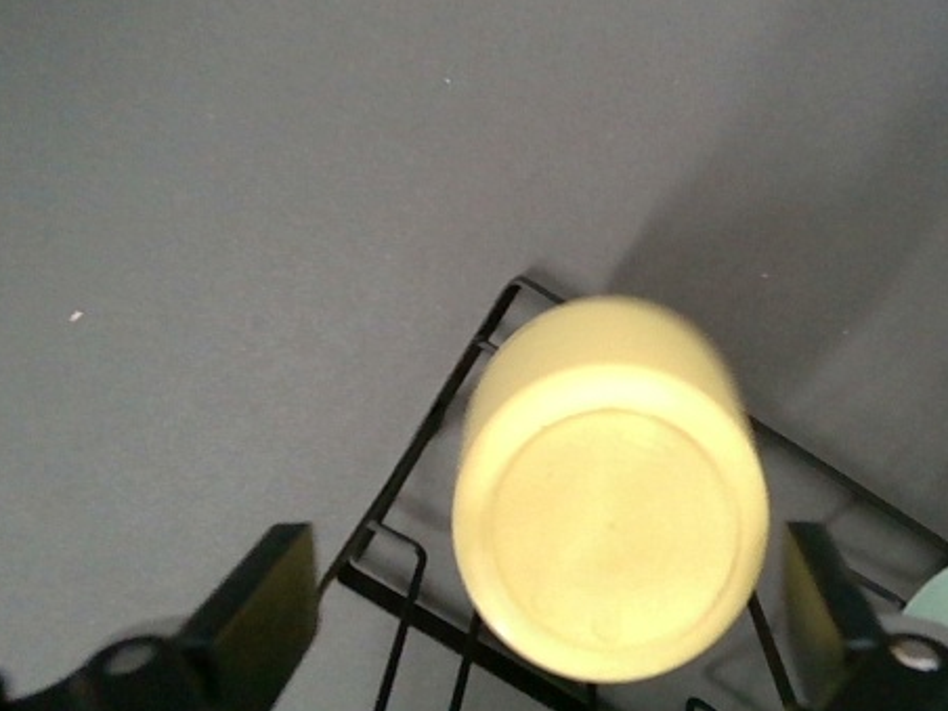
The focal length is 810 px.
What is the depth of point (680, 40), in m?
0.283
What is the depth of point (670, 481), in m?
0.146
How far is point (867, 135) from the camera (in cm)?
28.5
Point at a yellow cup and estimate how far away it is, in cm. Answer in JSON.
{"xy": [611, 493], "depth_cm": 14.6}
